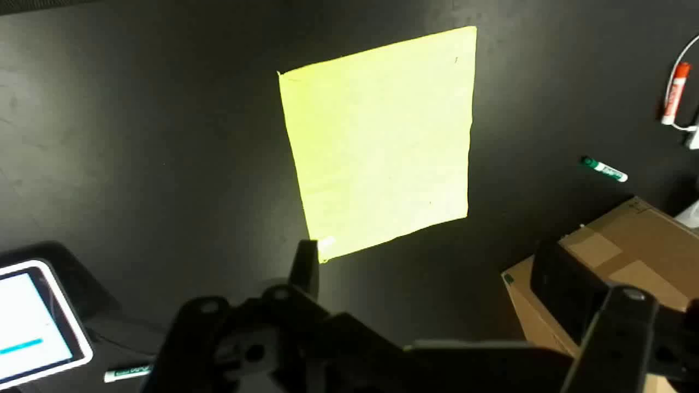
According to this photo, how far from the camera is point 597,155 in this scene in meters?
0.81

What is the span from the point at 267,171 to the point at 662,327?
0.59 metres

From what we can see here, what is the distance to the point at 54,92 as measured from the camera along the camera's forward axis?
522 millimetres

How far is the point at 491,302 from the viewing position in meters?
0.97

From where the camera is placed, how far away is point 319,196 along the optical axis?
699mm

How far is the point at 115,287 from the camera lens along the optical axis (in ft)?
2.27

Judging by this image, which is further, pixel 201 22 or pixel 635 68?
pixel 635 68

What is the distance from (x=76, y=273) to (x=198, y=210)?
22.7cm

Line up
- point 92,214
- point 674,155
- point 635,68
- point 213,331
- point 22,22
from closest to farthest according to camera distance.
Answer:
point 213,331, point 22,22, point 92,214, point 635,68, point 674,155

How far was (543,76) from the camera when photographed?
0.69 m

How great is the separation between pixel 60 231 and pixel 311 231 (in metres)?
0.39

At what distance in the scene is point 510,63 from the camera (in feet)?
2.16

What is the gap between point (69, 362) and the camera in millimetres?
689

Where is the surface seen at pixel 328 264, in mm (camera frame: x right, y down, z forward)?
(-44, 128, 782)

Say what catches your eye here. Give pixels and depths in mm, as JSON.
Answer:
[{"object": "green marker", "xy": [604, 170], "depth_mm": 811}, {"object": "red marker", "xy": [676, 93], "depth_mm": 762}]

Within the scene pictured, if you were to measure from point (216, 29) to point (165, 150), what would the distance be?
0.19 metres

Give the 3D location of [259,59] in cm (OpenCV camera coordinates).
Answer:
(-12.9, -19.7, 56.4)

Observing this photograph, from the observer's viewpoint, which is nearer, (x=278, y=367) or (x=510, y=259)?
(x=278, y=367)
